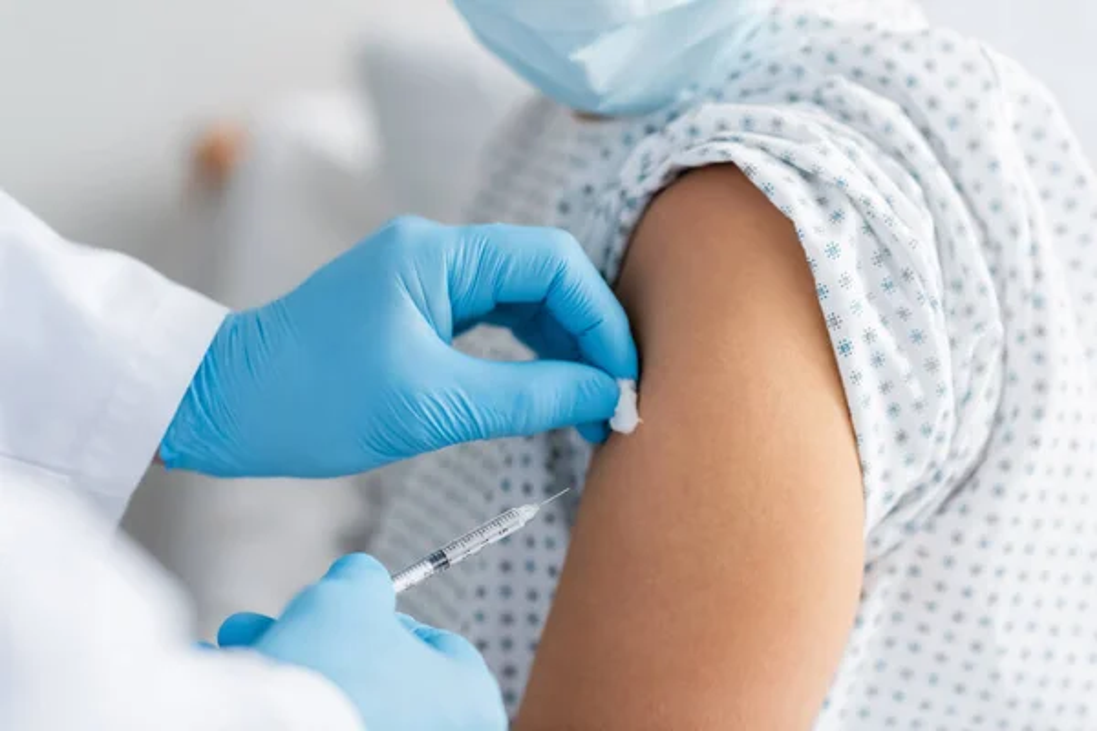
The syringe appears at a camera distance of 54 cm.
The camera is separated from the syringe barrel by 54 cm.
